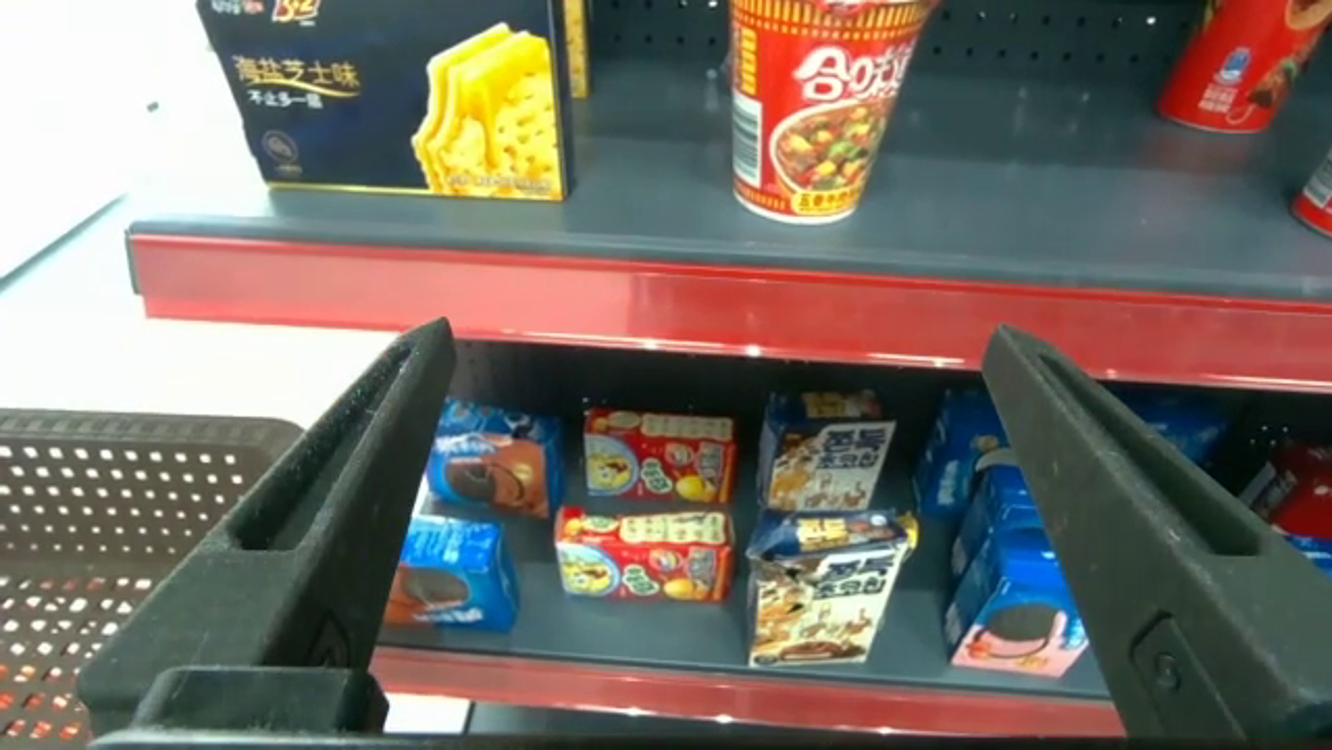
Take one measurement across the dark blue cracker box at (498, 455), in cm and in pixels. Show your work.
True span ≈ 10.1 cm
Edges: (490, 506), (506, 411)
Span in the image = √((506 - 490)² + (506 - 411)²) = 96 px
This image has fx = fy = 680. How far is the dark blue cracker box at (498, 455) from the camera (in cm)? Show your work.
Distance = focal length × true span / span in the image = 680 × 10.1 / 96 = 71.5 cm
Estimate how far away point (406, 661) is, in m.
0.614
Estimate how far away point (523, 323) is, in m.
0.331
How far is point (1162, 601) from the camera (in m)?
0.079
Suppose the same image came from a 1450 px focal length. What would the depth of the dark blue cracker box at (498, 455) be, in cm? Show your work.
Distance = focal length × true span / span in the image = 1450 × 10.1 / 96 = 152.6 cm
